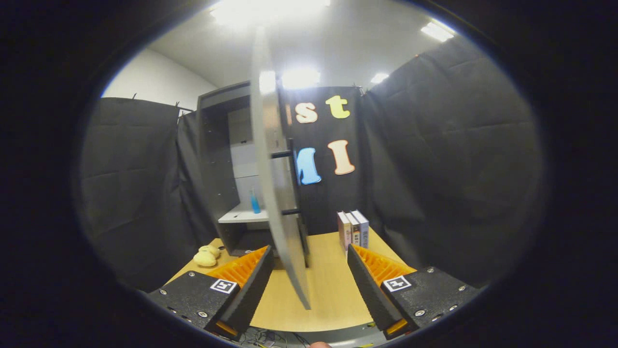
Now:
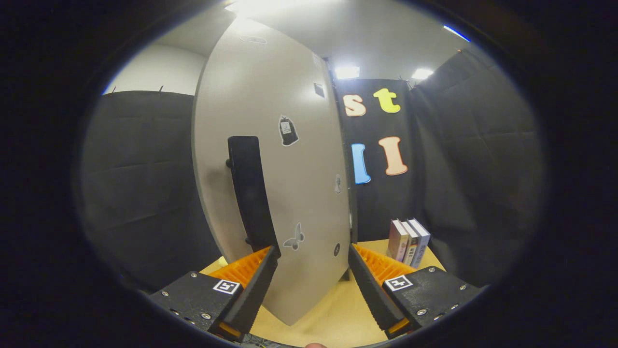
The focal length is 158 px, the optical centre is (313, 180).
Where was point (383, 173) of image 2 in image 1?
[332, 173]
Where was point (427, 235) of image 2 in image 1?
[366, 222]
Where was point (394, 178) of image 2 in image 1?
[343, 177]
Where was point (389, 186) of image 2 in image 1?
[338, 184]
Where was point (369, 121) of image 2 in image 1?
[319, 126]
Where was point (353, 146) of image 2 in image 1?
[303, 150]
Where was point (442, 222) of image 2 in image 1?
[393, 214]
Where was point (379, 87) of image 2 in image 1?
[331, 95]
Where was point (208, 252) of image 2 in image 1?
[182, 254]
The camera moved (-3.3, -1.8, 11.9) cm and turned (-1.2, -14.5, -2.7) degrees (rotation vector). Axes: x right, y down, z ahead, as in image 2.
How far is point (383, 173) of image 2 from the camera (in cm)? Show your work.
Match in image 1: (332, 173)
Lens distortion: small
Corrected for the turn = (332, 173) rotated by (1.2, 14.5, 2.7) degrees = (375, 171)
Shift in x = 375 - 383 = -8 px, too small to triangulate
Depth by eye ≈ 97.2 cm
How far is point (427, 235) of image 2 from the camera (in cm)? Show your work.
Match in image 1: (366, 222)
Lens distortion: too large to triangulate
Depth by eye ≈ 38.9 cm
